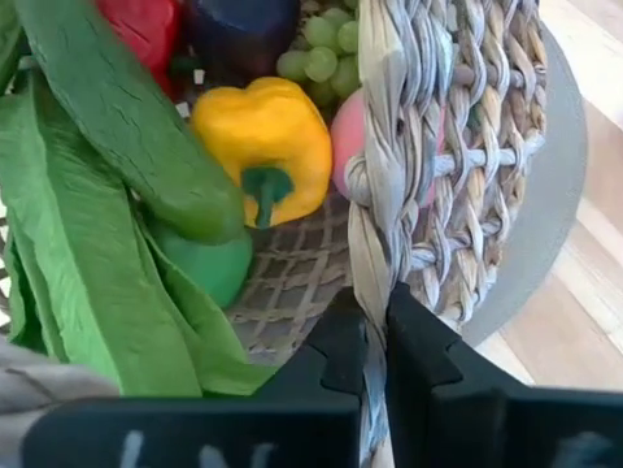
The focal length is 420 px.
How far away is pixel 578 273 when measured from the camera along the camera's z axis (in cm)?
23.0

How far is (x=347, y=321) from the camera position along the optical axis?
0.080 metres

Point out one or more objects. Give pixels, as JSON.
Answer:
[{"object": "yellow pepper", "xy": [260, 137]}, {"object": "wicker basket", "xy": [483, 156]}]

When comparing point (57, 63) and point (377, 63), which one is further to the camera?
point (57, 63)

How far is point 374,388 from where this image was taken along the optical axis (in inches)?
3.54

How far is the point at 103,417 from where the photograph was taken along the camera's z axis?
3.4 centimetres

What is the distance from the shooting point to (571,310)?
225 millimetres

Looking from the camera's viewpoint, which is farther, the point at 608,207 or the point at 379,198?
the point at 608,207

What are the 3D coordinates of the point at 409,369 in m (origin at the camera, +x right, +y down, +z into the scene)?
(0.016, 0.023, 0.069)

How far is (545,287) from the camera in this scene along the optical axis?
9.20 inches

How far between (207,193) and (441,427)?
0.117 m

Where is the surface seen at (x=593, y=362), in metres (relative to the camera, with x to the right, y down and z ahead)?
(0.150, 0.068, 0.214)

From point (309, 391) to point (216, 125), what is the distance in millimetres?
141

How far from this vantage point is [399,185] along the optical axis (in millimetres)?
100

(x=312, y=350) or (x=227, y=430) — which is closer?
(x=227, y=430)

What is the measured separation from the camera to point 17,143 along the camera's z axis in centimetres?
13.5

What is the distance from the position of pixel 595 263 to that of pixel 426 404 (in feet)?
0.725

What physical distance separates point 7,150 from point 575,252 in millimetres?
272
